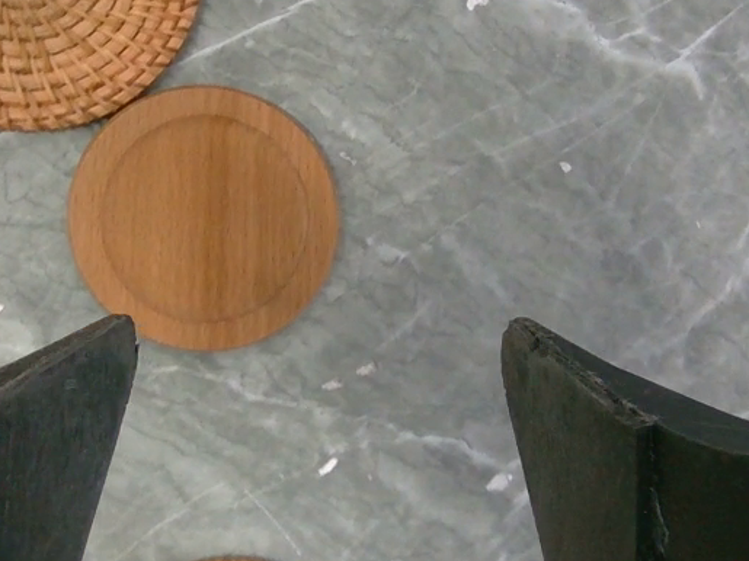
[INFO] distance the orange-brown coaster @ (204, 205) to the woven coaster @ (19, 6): 8.3 centimetres.
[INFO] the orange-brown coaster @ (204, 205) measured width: 9.1 centimetres.
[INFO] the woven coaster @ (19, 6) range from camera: 19.3 centimetres.
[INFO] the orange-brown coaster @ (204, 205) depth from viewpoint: 21.6 centimetres.
